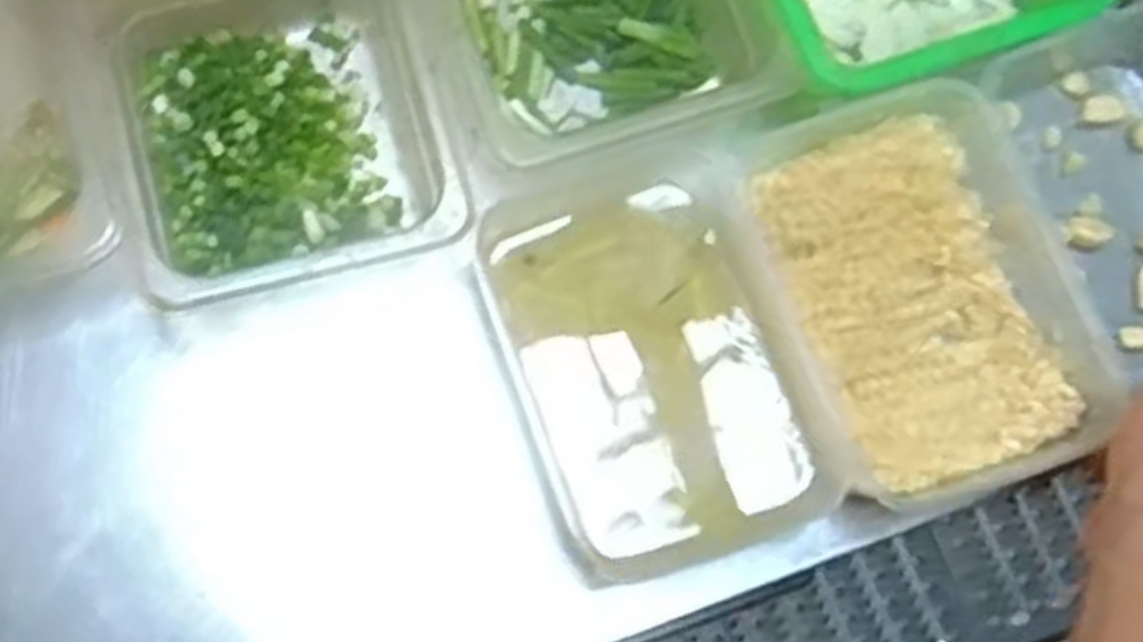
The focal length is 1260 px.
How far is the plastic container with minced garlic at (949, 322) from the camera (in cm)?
57.9
